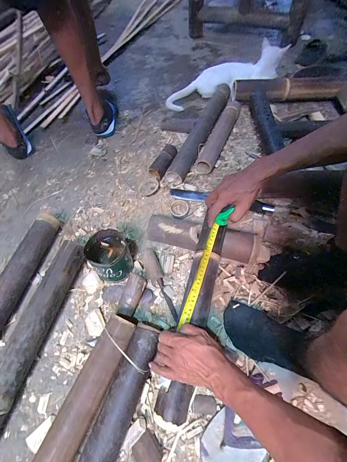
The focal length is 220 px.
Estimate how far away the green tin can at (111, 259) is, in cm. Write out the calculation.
Edge pixels: (92, 235), (127, 276)
Physical size ≈ 14.4 cm
Size in pixels = √((127 − 92)² + (276 − 235)²) = 54 px
Depth = focal length × physical size / size in pixels = 220 × 14.4 / 54 = 58.7 cm
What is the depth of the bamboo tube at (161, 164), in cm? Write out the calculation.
Edge pixels: (173, 145), (153, 176)
Physical size ≈ 13.2 cm
Size in pixels = √((173 − 153)² + (176 − 145)²) = 37 px
Depth = focal length × physical size / size in pixels = 220 × 13.2 / 37 = 78.5 cm
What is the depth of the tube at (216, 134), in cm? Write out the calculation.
Edge pixels: (235, 101), (200, 174)
Physical size ≈ 31.0 cm
Size in pixels = √((235 − 200)² + (174 − 101)²) = 81 px
Depth = focal length × physical size / size in pixels = 220 × 31.0 / 81 = 84.2 cm
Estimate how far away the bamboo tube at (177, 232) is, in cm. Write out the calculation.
Edge pixels: (147, 226), (198, 238)
Physical size ≈ 15.3 cm
Size in pixels = √((198 − 147)² + (238 − 226)²) = 52 px
Depth = focal length × physical size / size in pixels = 220 × 15.3 / 52 = 64.7 cm
